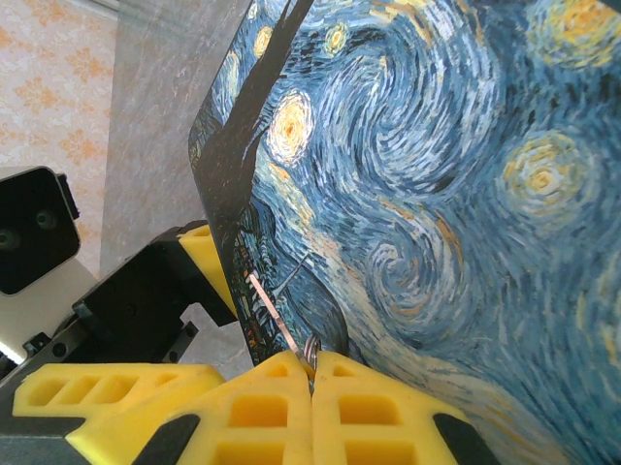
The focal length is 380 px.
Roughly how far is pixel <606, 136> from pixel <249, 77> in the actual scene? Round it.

Looks like 4 inches.

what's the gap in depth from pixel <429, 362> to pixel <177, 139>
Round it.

Estimated 12 inches.

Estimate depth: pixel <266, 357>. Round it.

The camera is 5 inches from pixel <266, 357>.

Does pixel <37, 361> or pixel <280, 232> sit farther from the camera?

Pixel <37, 361> is farther.

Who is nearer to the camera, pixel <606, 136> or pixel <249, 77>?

Pixel <606, 136> sits closer.

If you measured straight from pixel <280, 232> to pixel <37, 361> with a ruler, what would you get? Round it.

Somewhere around 4 inches.

